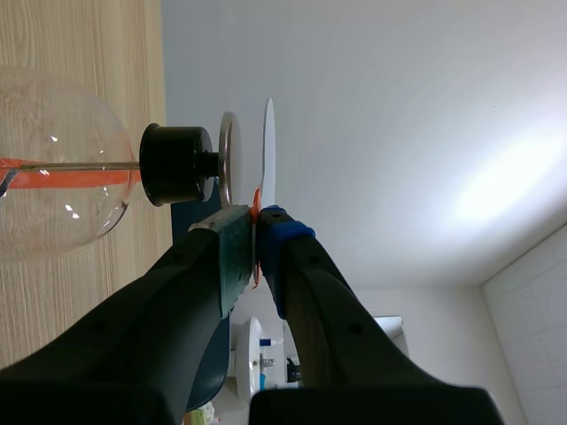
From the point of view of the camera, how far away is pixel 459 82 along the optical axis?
1.11 meters

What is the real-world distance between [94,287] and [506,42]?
1.20 m

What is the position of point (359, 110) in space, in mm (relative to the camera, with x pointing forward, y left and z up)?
(1182, -241, 343)

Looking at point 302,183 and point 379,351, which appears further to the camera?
point 302,183

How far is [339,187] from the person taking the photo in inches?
61.67

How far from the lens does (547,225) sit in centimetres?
193.3

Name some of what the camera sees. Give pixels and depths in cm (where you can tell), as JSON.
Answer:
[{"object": "white disc", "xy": [268, 150]}, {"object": "metal plate", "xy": [225, 159], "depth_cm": 14.2}]

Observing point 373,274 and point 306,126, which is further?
point 373,274

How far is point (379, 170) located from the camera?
1.48m

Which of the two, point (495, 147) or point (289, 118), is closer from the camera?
point (289, 118)

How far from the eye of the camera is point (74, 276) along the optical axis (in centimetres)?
28.8

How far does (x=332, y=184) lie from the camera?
1.55 metres

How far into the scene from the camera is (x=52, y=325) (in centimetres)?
25.7

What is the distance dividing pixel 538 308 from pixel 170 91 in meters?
2.43

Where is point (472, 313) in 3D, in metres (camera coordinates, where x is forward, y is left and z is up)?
(2.638, -1.413, -0.794)

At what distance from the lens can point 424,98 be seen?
3.799 feet

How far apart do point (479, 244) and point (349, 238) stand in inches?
32.89

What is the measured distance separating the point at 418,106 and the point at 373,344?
1.26m
